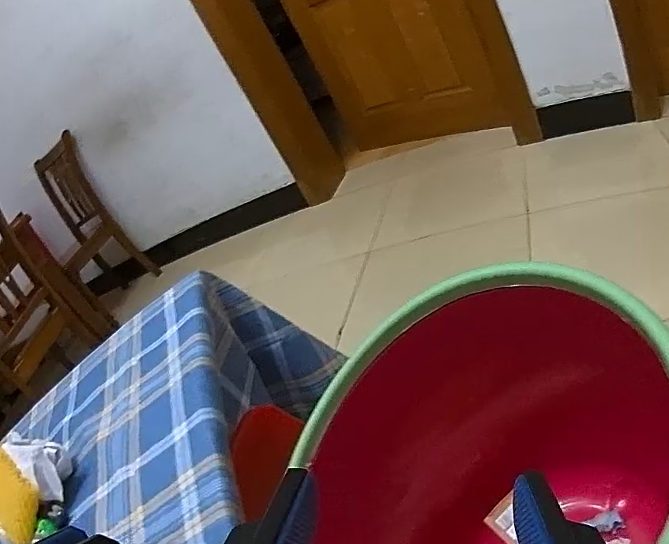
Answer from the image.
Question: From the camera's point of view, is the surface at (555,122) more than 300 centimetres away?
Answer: No

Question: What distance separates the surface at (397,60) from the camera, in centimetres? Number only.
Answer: 190.8

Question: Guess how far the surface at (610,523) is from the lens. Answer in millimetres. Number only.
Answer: 324

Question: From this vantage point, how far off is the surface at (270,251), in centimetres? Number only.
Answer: 193.8

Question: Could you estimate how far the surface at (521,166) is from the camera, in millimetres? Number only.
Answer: 1523

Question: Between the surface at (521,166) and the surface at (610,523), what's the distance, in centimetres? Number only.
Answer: 138.4

